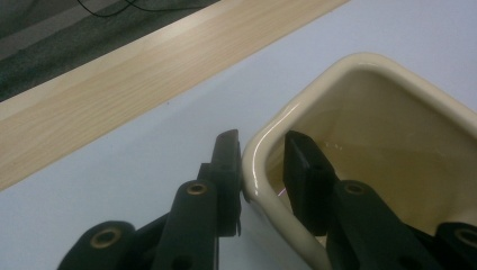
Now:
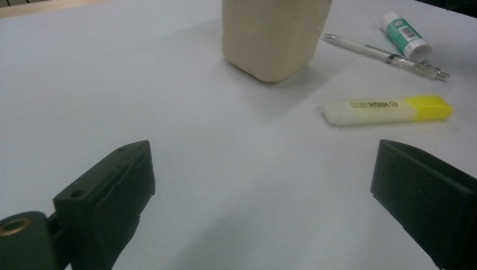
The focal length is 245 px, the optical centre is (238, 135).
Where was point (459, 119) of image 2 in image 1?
out of view
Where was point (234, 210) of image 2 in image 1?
out of view
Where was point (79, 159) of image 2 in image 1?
out of view
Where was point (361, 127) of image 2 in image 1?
out of view
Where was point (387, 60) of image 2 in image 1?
out of view
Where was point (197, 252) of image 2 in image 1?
out of view
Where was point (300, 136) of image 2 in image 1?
out of view
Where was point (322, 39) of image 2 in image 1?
out of view
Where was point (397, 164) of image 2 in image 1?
on the gripper
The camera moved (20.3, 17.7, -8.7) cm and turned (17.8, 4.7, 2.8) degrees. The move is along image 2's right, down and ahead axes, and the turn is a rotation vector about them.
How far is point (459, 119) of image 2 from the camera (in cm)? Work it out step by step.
Same point in image 1: out of view, so can't triangulate
Depth by eye ~ 23.4 cm
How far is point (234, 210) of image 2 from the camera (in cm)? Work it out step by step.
Same point in image 1: out of view, so can't triangulate
Depth by eye ~ 15.5 cm
